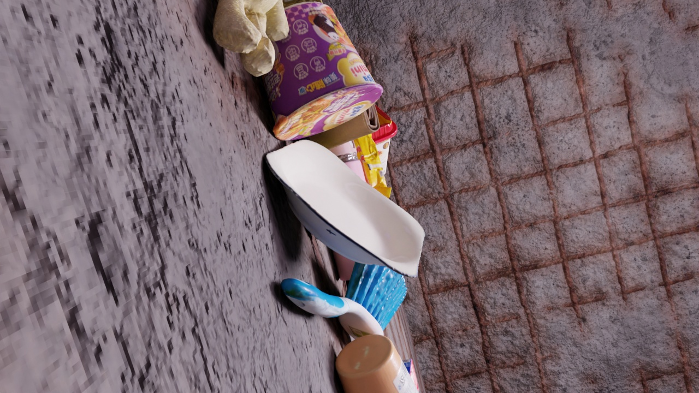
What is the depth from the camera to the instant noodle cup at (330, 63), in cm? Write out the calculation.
Edges: (305, 1), (305, 138)
Physical size across the line of sight: about 13.1 cm
Size in pixels = 138 - 1 = 137 px
Focal length: about 500 px
Depth = focal length * physical size / size in pixels = 500 * 13.1 / 137 = 47.8 cm
